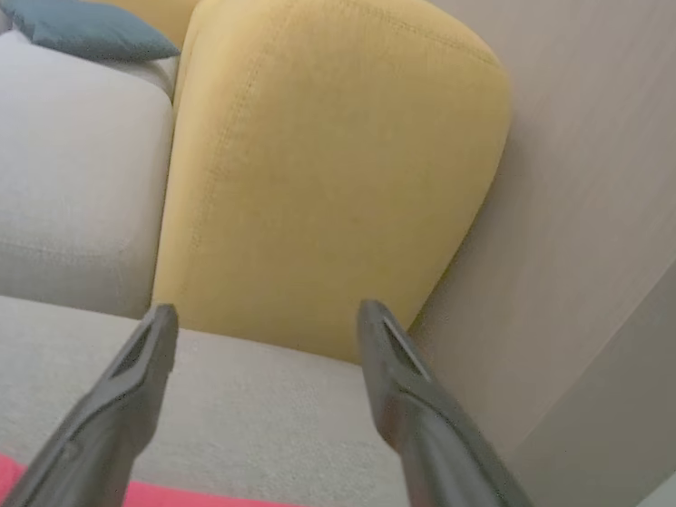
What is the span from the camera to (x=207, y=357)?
351 millimetres

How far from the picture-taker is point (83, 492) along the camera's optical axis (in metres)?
0.057

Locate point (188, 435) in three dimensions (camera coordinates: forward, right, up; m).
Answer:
(0.264, -0.093, -0.115)

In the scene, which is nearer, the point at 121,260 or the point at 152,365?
the point at 152,365

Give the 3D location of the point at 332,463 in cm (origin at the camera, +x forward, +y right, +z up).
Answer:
(30.6, -0.4, -14.6)

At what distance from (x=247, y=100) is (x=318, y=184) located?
9.9 centimetres

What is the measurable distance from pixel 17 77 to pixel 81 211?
554mm

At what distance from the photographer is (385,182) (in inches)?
17.46

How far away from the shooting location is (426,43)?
419 mm

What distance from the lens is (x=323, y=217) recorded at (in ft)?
1.447

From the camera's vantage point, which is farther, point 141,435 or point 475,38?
point 475,38

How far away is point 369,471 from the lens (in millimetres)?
316

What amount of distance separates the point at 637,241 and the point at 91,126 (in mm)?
791

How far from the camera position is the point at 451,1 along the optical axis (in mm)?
708

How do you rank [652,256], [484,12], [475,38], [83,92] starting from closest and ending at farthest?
[652,256]
[475,38]
[484,12]
[83,92]

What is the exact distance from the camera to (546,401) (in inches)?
16.43

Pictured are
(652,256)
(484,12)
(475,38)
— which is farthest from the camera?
(484,12)

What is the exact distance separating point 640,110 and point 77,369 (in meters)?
0.479

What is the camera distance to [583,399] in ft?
1.345

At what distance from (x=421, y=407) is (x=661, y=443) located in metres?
0.485

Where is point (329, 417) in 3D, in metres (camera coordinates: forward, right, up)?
(0.353, -0.006, -0.131)

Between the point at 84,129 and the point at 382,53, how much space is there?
0.573 m

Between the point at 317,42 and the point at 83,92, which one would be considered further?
the point at 83,92
